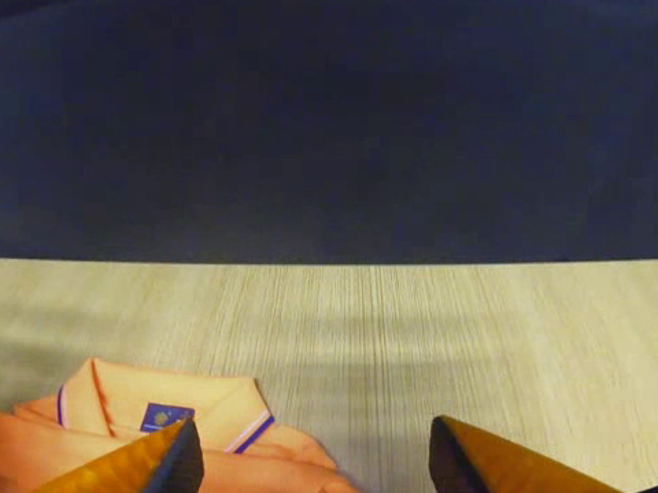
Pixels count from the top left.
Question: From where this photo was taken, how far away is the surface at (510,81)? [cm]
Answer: 27.7

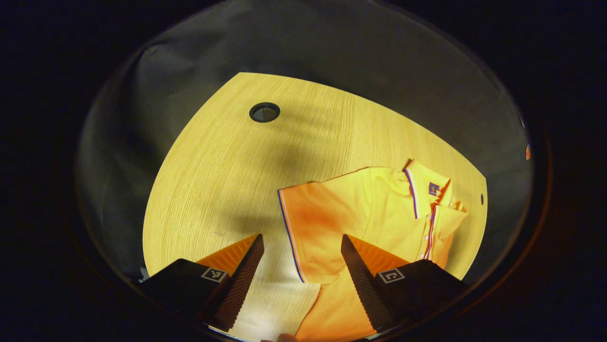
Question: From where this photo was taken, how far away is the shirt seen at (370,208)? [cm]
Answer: 21.8

